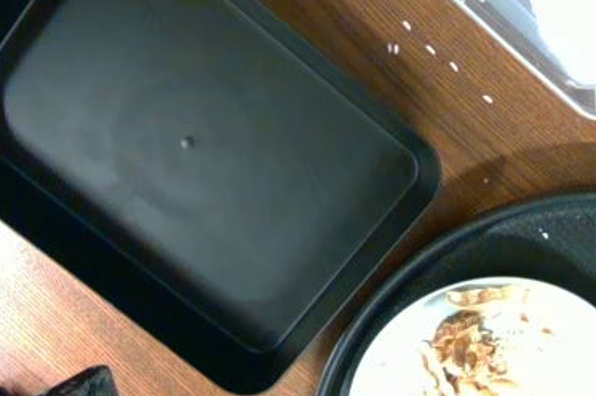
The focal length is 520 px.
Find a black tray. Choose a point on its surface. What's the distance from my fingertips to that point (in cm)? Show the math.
Where the fingertips would meet: pixel (369, 392), depth: about 9.5 cm
Black tray: pixel (112, 98), depth: about 32.2 cm
Ahead = object depth - fingertip depth = 32.2 - 9.5 = 22.7 cm
Right of the fingertips: about -16.3 cm
Down from the fingertips: about -10.3 cm
Straight-line distance = sqrt(ahead^2 + right^2 + down^2) = sqrt(22.7^2 + (-16.3)^2 + (-10.3)^2) = 29.8 cm
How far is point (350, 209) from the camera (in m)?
0.331
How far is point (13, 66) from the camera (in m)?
0.320
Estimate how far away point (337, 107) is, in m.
0.322
